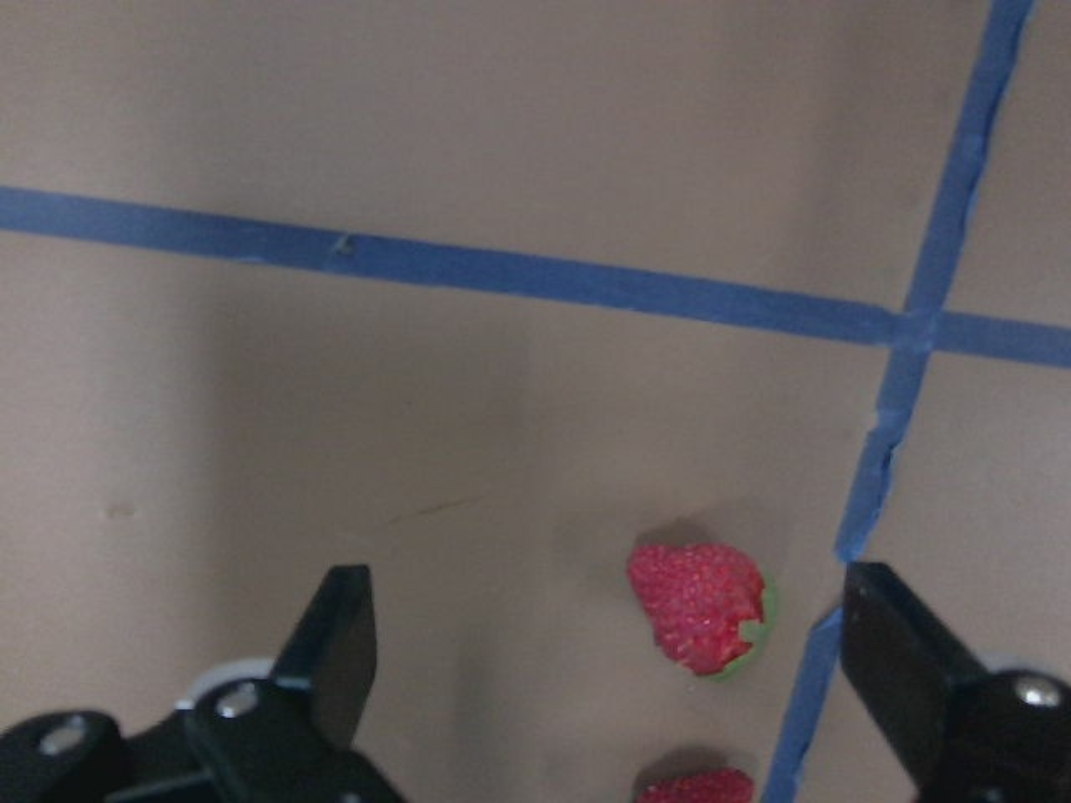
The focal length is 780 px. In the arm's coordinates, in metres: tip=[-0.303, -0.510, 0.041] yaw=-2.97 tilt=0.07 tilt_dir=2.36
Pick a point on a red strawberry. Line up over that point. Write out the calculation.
Red strawberry: pixel (696, 589)
Spot straight below the gripper: (590, 507)
Error right in the image ~ 0.023 m
Error up in the image ~ -0.012 m
Image right, in the arm's axes = (cos(yaw), sin(yaw)) = (cos(-2.97), sin(-2.97)) = (-0.985, -0.171)
Image up, in the arm's axes = (-sin(yaw), cos(yaw)) = (0.171, -0.985)
Move = error right * image right + error up * image up = 0.023 * (-0.985, -0.171) + (-0.012) * (0.171, -0.985) = (-0.025, 0.008) m
Target = tip + move = (-0.303, -0.510) + (-0.025, 0.008) = (-0.328, -0.502) m
Length of the move = sqrt((-0.025)**2 + 0.008**2) = 0.026 m
Already lined up (within 0.02 m)? 0.026 >= 0.02, so no
